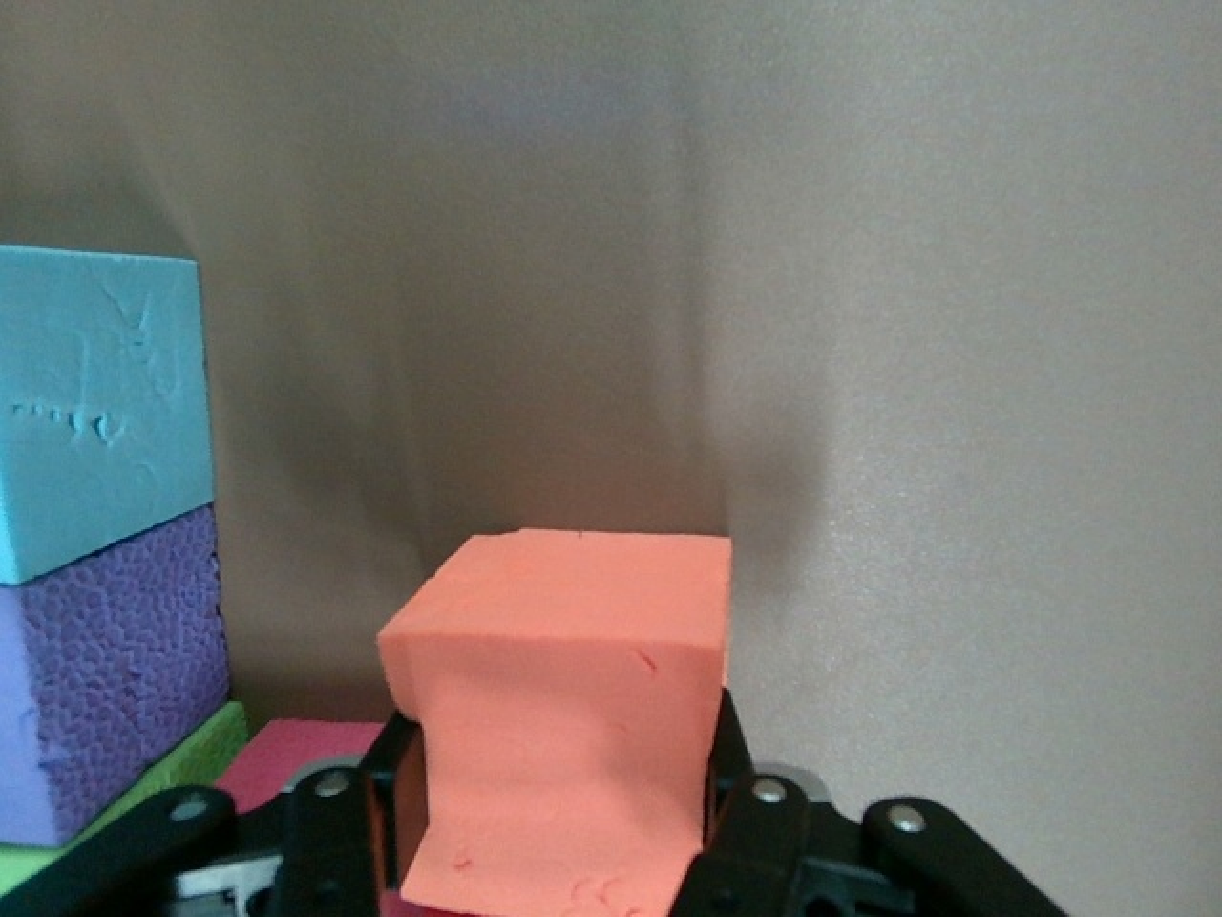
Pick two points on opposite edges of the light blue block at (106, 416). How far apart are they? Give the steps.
Real span ≈ 6.0 cm
Edges: (106, 255), (106, 545)
Span in pixels = 545 − 255 = 290 px
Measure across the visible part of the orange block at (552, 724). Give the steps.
Real span ≈ 5.4 cm
Edges: (415, 719), (713, 730)
Span in pixels = √((713 − 415)² + (730 − 719)²) = 298 px
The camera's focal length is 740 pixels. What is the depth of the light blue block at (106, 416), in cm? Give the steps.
Depth = focal length × real span / span in pixels = 740 × 6.0 / 290 = 15.3 cm
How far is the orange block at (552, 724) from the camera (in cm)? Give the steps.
Depth = focal length × real span / span in pixels = 740 × 5.4 / 298 = 13.4 cm
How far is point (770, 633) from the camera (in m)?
0.180
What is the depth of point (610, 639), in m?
0.125
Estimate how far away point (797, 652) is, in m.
0.181
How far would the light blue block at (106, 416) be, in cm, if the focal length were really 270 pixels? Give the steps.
Depth = focal length × real span / span in pixels = 270 × 6.0 / 290 = 5.6 cm
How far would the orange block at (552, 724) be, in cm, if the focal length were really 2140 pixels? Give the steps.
Depth = focal length × real span / span in pixels = 2140 × 5.4 / 298 = 38.8 cm
